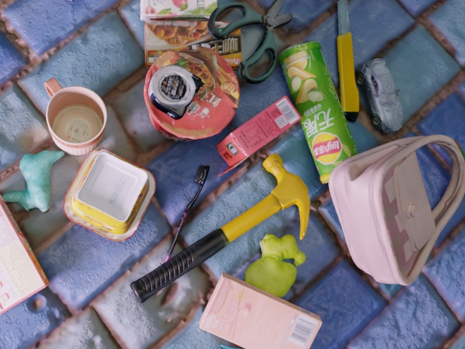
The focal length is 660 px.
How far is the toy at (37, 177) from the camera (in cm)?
95.6
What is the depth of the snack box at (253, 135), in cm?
97.6
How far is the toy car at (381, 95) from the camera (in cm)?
106.1
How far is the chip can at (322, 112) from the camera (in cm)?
102.5
